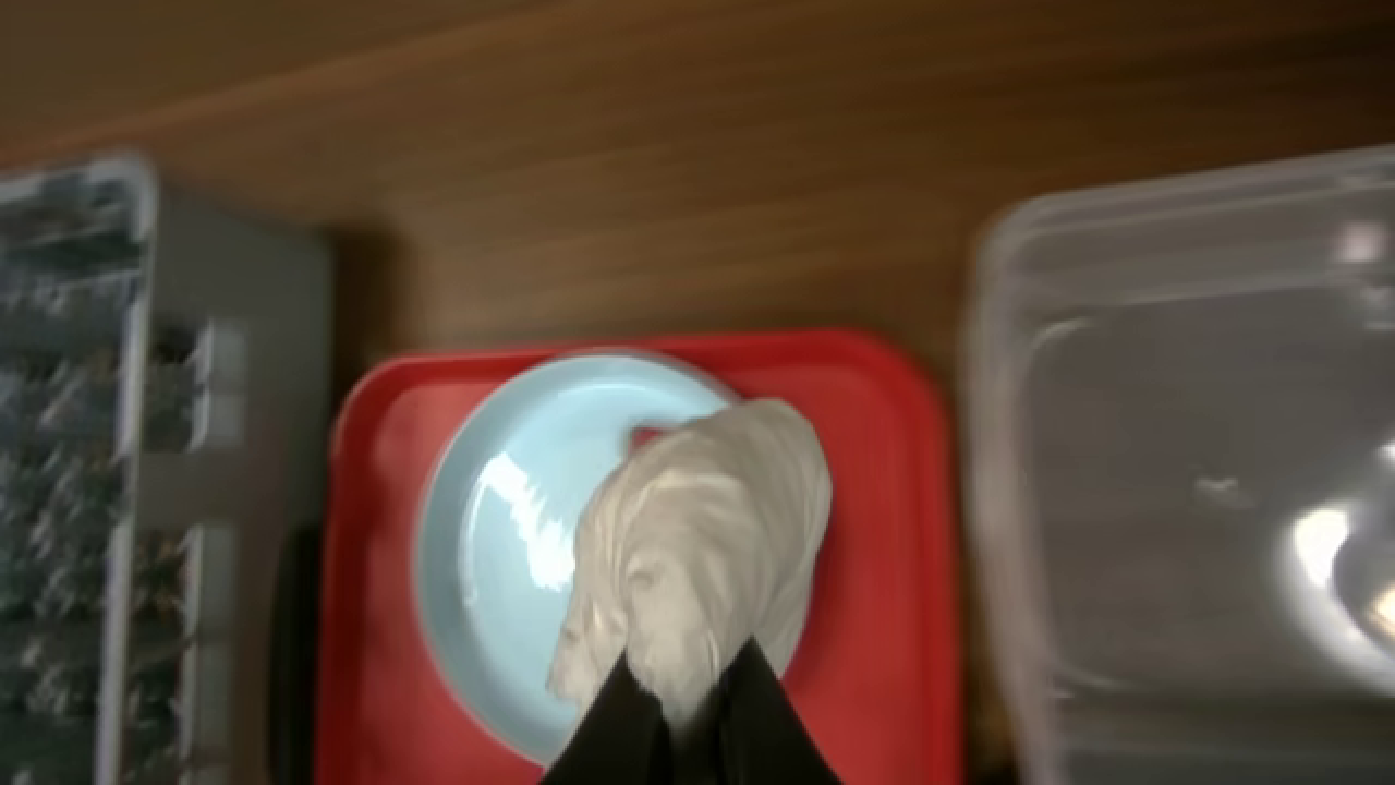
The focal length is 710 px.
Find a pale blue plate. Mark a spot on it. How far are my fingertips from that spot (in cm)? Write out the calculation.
Where the fingertips would meet: at (689, 650), depth: about 9.5 cm
Pale blue plate: at (539, 445), depth: about 34.2 cm
Forward = object depth - fingertip depth = 34.2 - 9.5 = 24.7 cm
Right of the fingertips: about -7.3 cm
Down from the fingertips: about -0.8 cm
Distance = sqrt(forward^2 + right^2 + down^2) = sqrt(24.7^2 + (-7.3)^2 + (-0.8)^2) = 25.8 cm
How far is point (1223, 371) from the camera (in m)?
0.275
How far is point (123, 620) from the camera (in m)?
0.280
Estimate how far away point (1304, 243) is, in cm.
25.9
